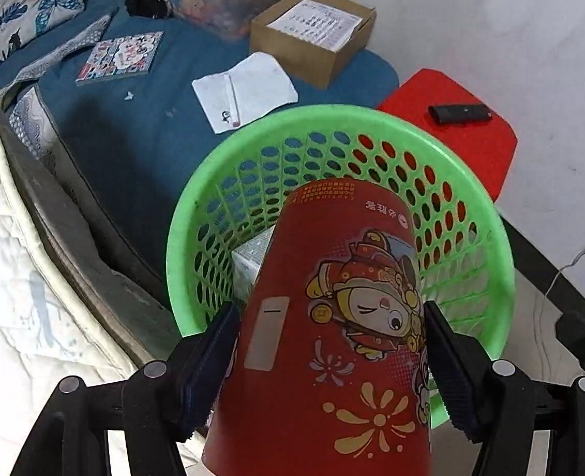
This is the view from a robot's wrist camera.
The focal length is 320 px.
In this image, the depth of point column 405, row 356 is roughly 8.0 centimetres.
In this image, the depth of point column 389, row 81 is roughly 68.1 centimetres.
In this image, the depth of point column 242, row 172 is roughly 26.3 centimetres.
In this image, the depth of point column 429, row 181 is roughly 28.5 centimetres.
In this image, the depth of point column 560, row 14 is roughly 33.7 centimetres.
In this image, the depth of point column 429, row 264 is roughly 32.8 centimetres.
